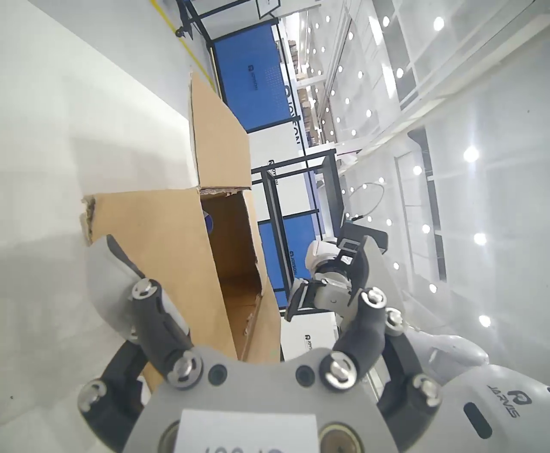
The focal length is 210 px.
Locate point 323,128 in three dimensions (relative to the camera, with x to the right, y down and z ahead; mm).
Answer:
(1500, -2504, 5018)

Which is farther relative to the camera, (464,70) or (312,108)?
(312,108)

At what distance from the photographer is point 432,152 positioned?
4.31 metres

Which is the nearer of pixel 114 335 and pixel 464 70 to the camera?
pixel 114 335

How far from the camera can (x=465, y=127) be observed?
11.669 ft

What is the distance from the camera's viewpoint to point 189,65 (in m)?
2.23

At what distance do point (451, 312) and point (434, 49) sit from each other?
5.39 meters

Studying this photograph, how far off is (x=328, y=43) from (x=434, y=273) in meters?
5.67

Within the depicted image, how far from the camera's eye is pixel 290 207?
3.14 metres

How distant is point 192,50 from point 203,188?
3.11m

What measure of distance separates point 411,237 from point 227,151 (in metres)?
6.01

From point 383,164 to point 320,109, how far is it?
2191 millimetres

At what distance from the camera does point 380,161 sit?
5362mm

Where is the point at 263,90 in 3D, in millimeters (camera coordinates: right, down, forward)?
(7, -1998, 2877)

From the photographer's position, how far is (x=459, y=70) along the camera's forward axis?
9.999 feet

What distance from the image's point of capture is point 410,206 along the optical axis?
195.38 inches

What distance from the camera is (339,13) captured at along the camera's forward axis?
3588 millimetres

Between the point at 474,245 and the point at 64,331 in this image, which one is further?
the point at 474,245

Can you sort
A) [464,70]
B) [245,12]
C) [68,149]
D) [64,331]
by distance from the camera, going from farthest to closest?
[464,70] → [245,12] → [68,149] → [64,331]

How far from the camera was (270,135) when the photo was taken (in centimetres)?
294.7

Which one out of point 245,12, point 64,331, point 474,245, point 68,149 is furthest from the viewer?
point 474,245

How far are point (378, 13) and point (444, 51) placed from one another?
61.56 inches

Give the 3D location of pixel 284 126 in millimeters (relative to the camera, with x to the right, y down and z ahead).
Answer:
(308, -1481, 2904)
